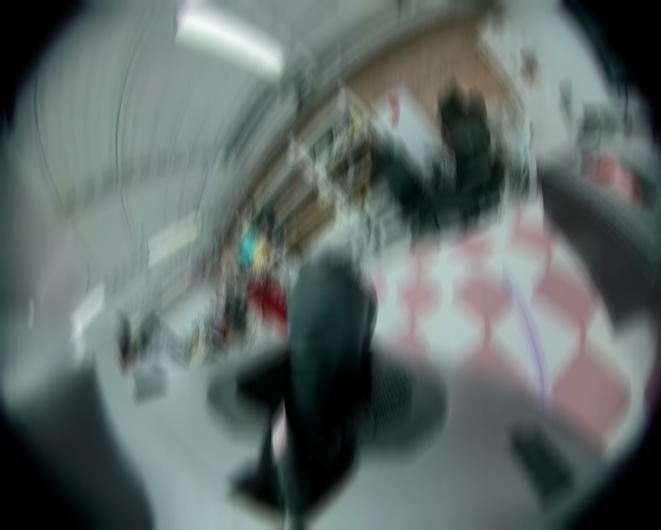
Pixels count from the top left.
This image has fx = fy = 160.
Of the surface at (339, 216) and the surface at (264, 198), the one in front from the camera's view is the surface at (339, 216).
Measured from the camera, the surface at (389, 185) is 1.67 meters away.
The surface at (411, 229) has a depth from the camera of 2.09 meters.
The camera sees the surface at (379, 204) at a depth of 2.72 meters.
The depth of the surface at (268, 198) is 2.89 meters.
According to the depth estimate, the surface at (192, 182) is 2.03 meters from the camera.
